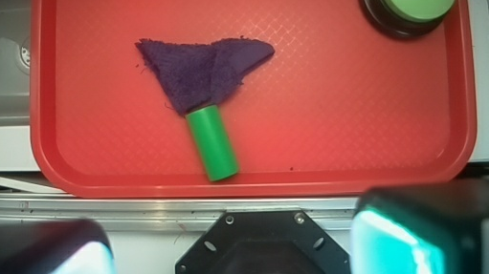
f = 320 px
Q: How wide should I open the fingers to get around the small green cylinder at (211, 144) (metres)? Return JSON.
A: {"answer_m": 0.027}
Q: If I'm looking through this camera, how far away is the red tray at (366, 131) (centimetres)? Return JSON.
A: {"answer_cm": 29.0}
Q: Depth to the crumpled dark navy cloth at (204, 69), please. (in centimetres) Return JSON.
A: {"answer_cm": 27.1}
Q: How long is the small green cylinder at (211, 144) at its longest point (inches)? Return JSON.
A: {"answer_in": 2.4}
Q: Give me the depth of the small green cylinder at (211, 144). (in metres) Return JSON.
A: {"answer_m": 0.264}
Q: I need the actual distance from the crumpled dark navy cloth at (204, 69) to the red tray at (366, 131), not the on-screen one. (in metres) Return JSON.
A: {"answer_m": 0.159}
